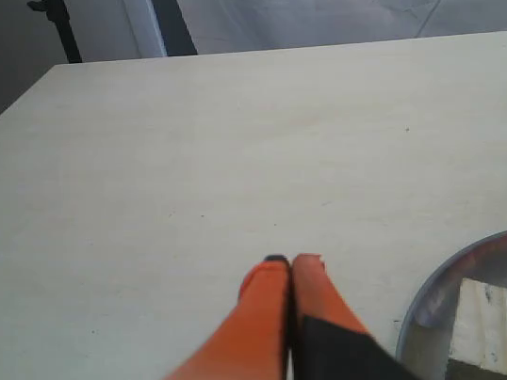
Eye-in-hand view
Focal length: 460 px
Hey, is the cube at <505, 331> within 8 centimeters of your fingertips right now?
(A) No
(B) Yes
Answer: (A)
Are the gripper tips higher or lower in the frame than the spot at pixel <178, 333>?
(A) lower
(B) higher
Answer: (B)
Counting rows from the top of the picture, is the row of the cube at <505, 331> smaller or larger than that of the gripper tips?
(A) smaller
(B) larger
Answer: (B)
